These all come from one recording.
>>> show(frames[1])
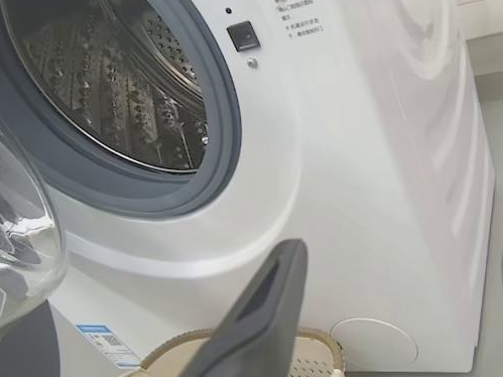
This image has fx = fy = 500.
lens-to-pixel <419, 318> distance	52.4 cm
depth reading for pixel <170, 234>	63.8 cm
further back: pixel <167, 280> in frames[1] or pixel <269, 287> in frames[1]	pixel <167, 280> in frames[1]
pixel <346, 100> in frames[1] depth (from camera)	40.1 cm
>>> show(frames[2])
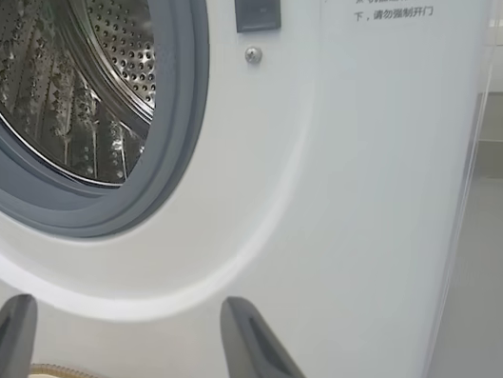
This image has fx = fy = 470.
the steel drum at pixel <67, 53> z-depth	68.3 cm
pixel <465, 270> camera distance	80.3 cm
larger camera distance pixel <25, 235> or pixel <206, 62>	pixel <25, 235>
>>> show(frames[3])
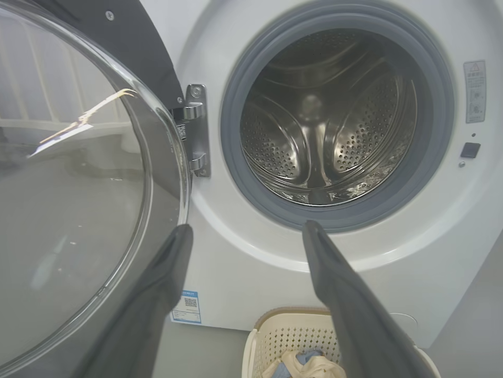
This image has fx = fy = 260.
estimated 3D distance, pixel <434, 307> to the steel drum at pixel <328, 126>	48.6 cm
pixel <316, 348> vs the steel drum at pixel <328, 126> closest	pixel <316, 348>
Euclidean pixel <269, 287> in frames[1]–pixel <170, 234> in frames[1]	55.0 cm
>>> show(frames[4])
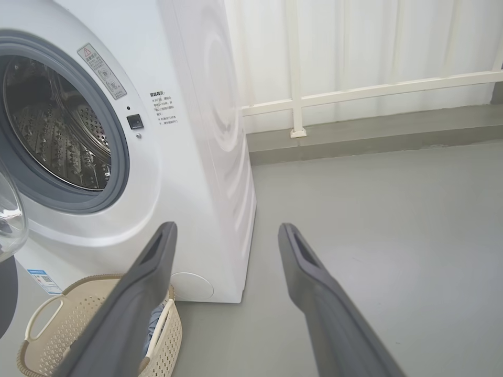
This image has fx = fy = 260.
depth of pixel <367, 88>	122.8 cm
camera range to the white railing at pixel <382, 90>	121.8 cm
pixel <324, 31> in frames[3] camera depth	33.7 cm
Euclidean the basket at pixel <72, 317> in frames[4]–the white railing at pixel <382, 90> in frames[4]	140.2 cm
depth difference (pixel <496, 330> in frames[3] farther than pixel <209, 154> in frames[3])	19.0 cm
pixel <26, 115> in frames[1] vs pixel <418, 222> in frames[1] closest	pixel <418, 222> in frames[1]
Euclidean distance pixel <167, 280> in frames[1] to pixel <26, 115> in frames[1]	25.2 cm
